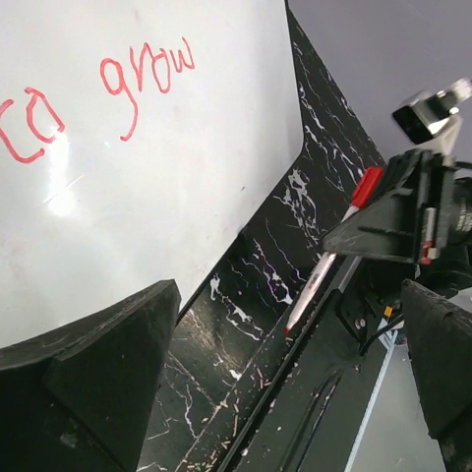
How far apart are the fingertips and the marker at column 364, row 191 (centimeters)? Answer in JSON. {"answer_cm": 21.2}
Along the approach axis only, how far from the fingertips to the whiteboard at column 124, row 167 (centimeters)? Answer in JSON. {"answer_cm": 9.7}
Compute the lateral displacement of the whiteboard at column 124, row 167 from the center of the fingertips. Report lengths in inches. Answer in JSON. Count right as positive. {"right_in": -3.8}
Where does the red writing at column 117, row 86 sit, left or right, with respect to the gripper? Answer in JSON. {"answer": "left"}
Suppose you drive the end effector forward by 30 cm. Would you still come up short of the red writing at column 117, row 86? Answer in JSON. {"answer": false}
